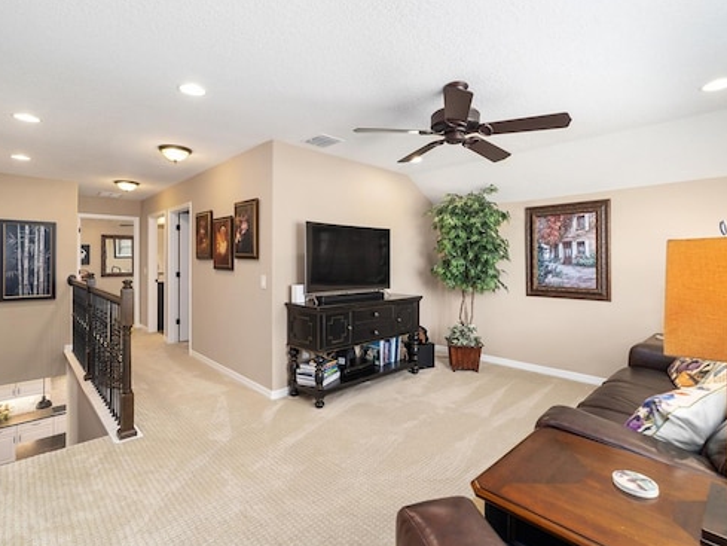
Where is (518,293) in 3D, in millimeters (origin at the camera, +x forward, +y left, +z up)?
(4776, -1898, -245)

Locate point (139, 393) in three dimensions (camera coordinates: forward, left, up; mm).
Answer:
(3762, 2173, -1157)

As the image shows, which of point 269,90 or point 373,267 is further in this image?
point 373,267

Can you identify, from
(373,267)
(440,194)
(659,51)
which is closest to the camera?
(659,51)

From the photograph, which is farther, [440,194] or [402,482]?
[440,194]

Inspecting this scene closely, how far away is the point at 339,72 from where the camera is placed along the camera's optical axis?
7.59 feet

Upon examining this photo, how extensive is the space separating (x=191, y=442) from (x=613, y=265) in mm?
4264

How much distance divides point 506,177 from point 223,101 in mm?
3125

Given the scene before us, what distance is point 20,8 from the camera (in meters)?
1.71

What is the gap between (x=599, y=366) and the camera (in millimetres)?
4187

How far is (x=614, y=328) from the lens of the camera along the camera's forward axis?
4091 mm

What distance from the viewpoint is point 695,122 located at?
3.07 m

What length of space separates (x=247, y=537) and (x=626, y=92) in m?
3.50

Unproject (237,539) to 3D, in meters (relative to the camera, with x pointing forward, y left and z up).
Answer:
(1.87, 0.60, -1.25)

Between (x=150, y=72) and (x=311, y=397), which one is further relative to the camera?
(x=311, y=397)

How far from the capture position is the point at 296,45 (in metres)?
2.03

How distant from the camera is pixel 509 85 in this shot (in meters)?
2.49

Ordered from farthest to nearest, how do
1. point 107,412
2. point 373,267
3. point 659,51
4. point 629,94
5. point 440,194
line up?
point 440,194
point 373,267
point 107,412
point 629,94
point 659,51

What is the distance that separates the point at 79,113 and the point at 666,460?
4.07 m

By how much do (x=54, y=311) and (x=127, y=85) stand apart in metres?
4.30

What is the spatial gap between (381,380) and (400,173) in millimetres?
2557

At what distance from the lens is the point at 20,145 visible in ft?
12.2

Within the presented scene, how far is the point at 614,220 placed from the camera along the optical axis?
4068 mm
